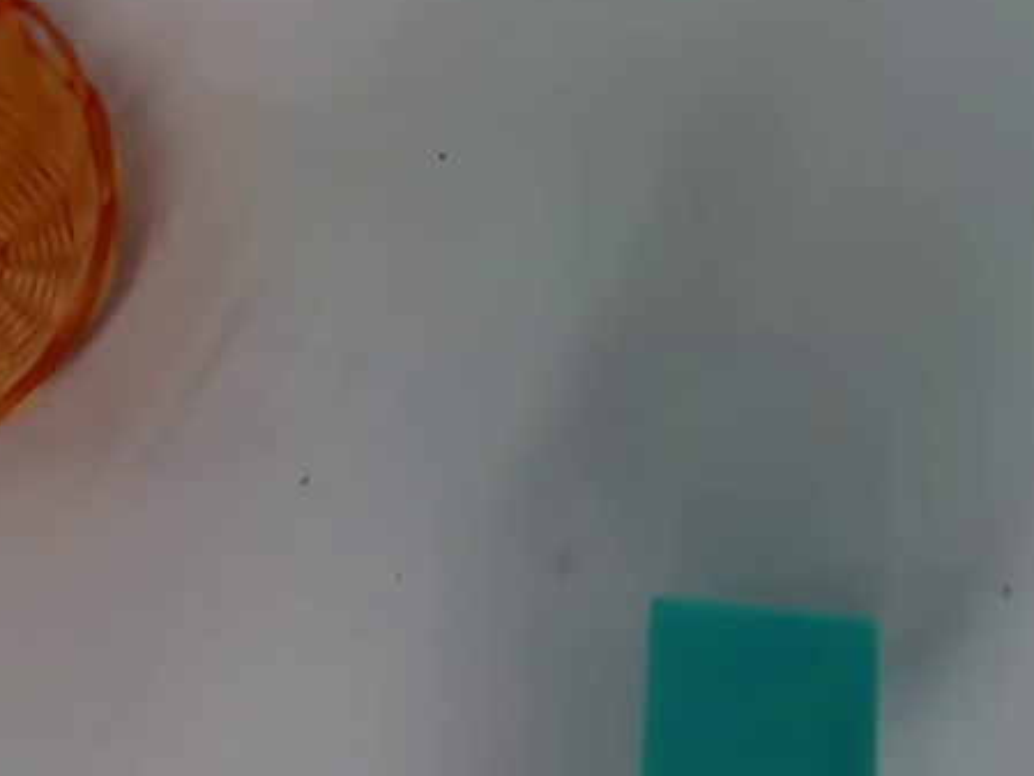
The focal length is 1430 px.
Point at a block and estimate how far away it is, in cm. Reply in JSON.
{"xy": [763, 689], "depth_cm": 26.8}
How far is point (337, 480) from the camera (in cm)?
32.8
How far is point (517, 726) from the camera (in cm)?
31.5
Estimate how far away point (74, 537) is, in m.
0.34
